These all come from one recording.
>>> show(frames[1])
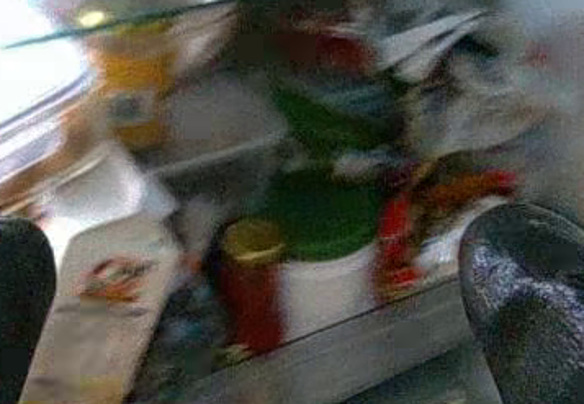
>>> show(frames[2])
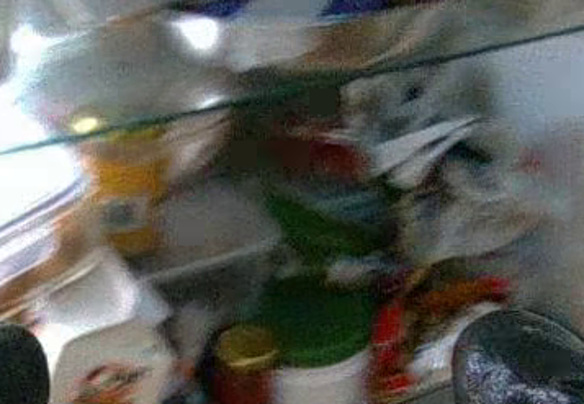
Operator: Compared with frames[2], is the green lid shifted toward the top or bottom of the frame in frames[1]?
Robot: Top.
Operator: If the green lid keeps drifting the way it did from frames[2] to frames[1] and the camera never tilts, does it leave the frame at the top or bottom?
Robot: Top.
